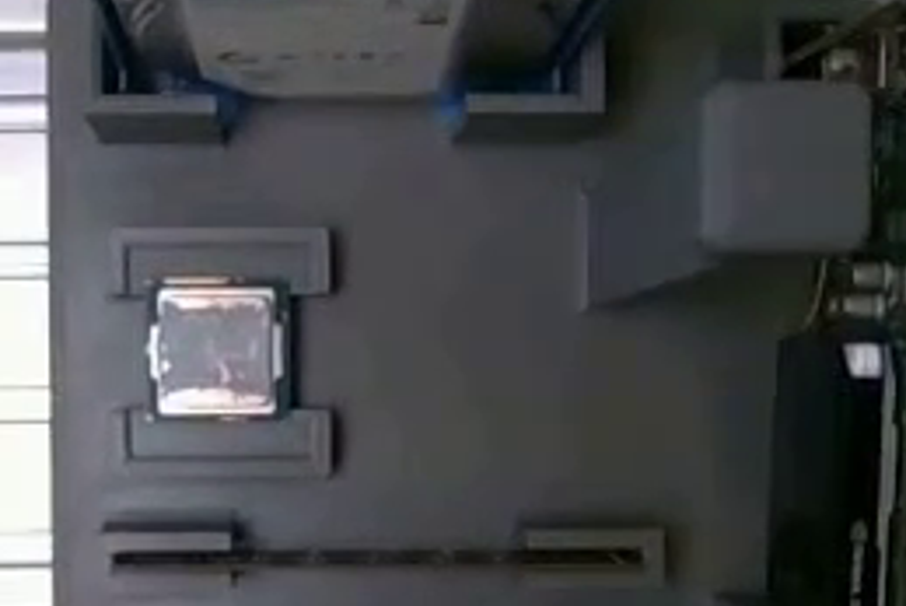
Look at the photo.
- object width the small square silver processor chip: 3.5 cm.
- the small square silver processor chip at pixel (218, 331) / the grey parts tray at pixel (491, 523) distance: 8.9 cm.
